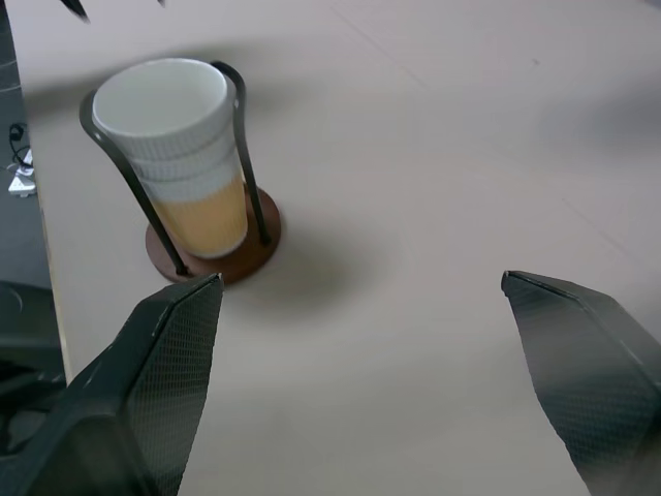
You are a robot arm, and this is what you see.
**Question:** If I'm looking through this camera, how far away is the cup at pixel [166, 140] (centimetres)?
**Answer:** 20.1 centimetres

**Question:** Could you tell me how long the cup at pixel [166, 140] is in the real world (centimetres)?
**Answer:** 12.6 centimetres

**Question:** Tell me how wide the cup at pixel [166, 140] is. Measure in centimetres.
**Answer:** 6.1 centimetres

